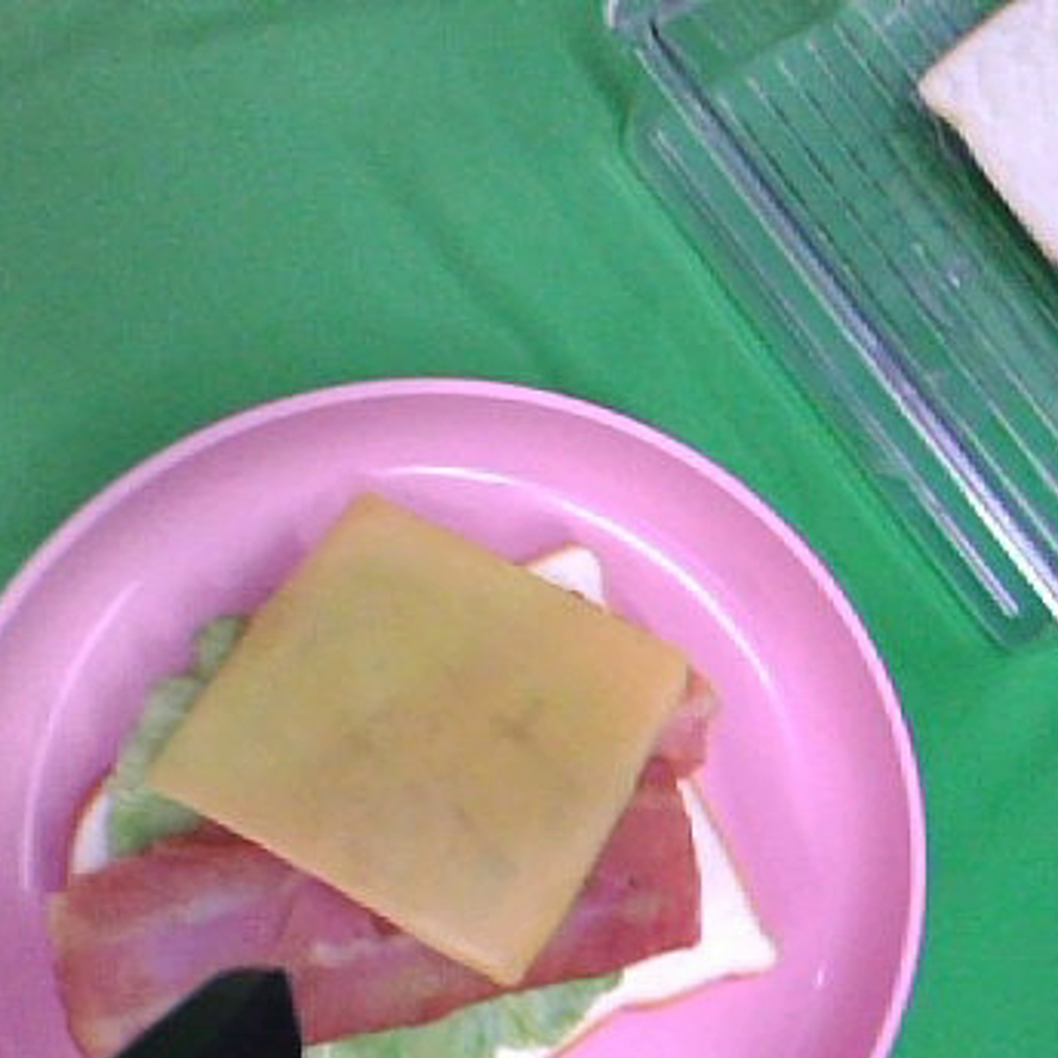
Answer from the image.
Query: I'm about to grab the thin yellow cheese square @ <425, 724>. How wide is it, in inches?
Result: 3.4 inches
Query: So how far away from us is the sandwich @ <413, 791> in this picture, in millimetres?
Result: 315 millimetres
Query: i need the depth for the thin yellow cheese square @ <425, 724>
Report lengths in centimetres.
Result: 32.0 centimetres
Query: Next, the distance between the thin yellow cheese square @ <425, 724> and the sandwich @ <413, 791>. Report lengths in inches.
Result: 0.6 inches
